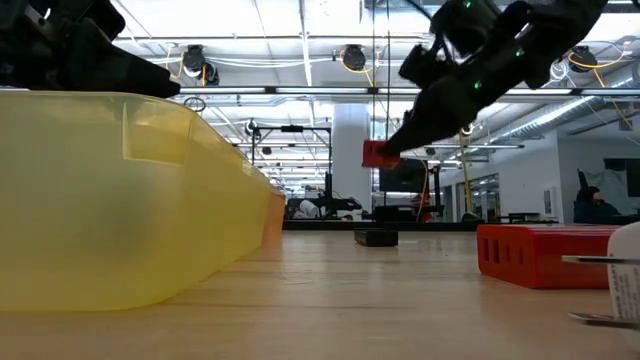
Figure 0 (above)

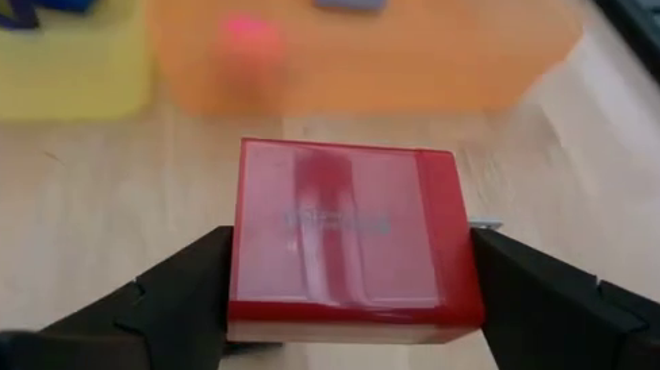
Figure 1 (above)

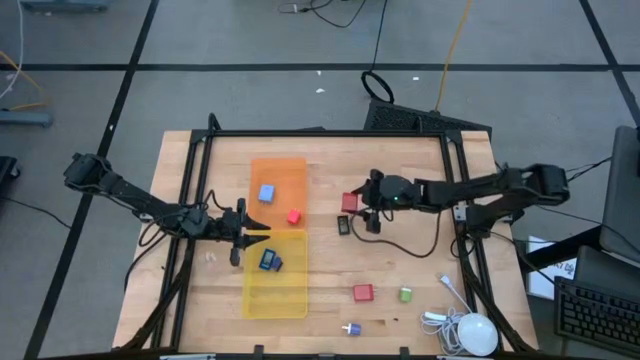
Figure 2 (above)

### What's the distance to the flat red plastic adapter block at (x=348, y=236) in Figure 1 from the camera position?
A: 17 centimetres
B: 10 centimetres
B

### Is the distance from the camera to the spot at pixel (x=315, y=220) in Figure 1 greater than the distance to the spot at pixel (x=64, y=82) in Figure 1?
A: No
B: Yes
A

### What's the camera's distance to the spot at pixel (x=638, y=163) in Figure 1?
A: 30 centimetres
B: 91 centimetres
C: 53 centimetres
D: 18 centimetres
A

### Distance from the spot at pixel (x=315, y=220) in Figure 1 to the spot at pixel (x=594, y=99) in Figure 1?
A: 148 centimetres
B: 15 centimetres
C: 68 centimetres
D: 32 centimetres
D

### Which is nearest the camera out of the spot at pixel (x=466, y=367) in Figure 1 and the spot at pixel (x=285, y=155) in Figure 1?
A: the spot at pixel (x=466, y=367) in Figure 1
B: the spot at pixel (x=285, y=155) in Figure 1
B

